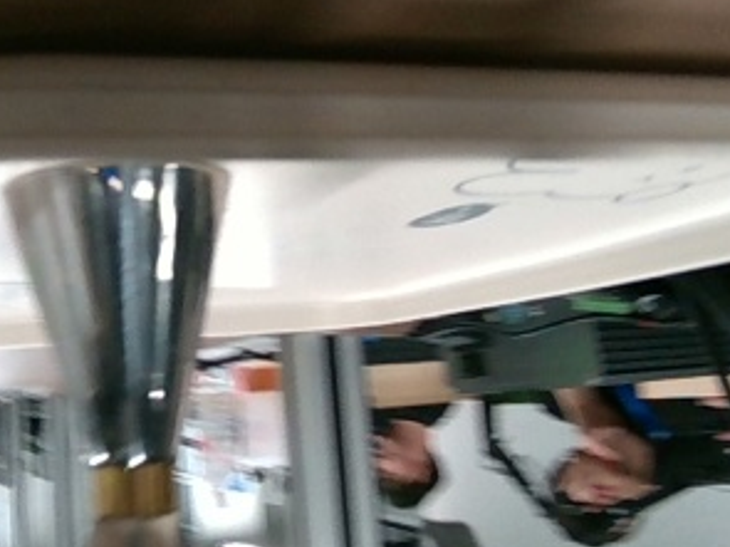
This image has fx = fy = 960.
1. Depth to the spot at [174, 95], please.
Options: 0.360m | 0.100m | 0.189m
0.100m
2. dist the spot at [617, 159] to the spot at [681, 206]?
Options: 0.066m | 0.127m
0.127m
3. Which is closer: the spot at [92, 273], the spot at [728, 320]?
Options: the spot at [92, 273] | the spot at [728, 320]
the spot at [92, 273]
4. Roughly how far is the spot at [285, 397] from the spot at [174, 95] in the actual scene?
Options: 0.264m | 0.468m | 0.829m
0.468m
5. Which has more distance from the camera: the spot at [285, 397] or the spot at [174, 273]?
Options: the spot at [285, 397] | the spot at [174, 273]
the spot at [285, 397]
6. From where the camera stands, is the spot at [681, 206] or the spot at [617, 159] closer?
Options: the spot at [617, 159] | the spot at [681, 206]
the spot at [617, 159]
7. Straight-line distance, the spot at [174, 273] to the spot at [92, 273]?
0.011m
